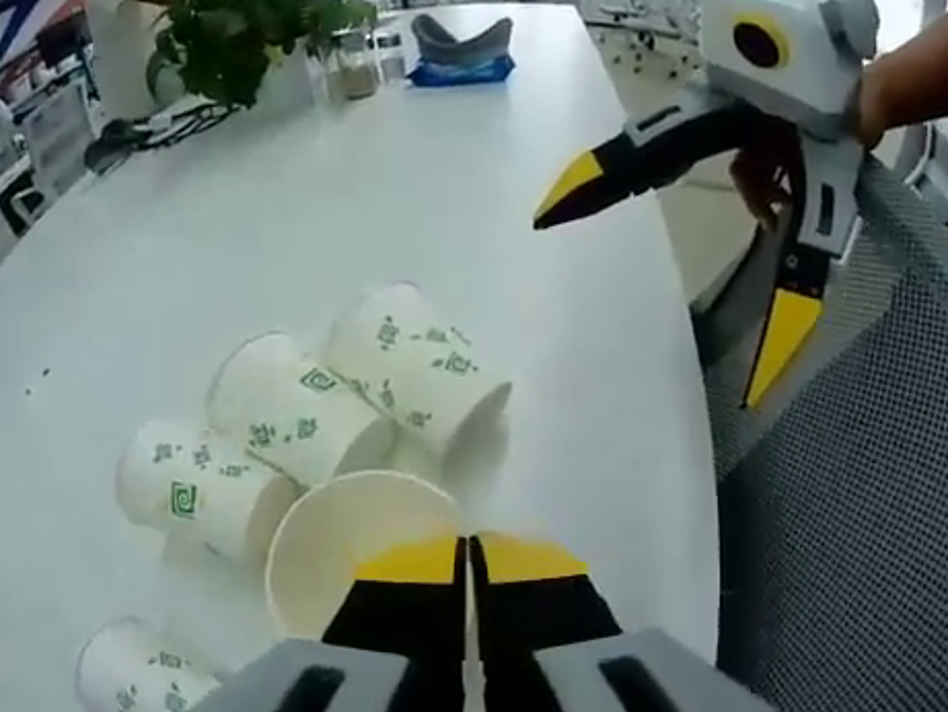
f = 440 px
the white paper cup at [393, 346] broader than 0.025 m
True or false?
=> True.
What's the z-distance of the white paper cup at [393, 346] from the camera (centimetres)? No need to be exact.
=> About 22 cm.
